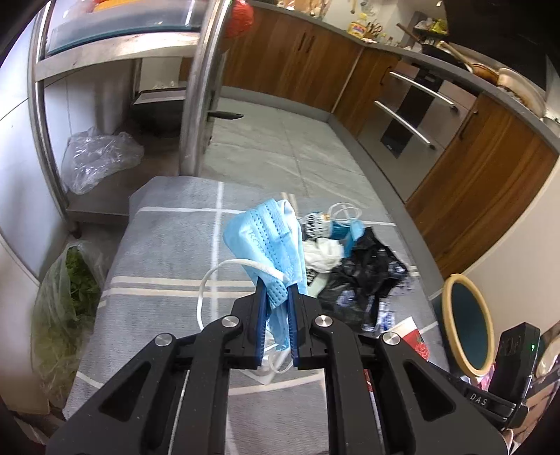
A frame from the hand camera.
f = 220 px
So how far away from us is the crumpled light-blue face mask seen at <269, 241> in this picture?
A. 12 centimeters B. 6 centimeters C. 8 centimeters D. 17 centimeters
A.
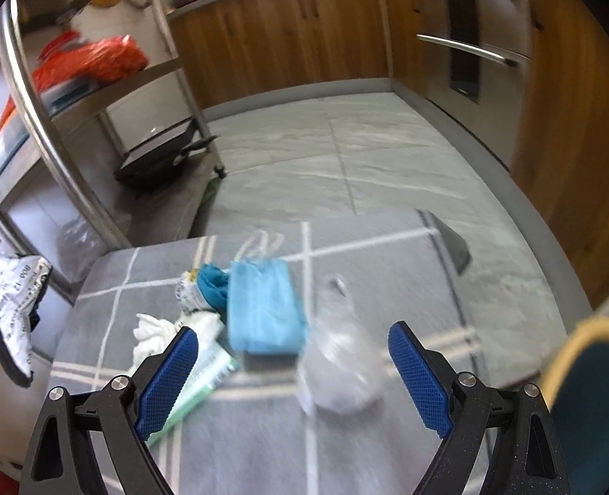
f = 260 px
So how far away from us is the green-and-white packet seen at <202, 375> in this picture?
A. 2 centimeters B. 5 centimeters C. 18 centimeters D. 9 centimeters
C.
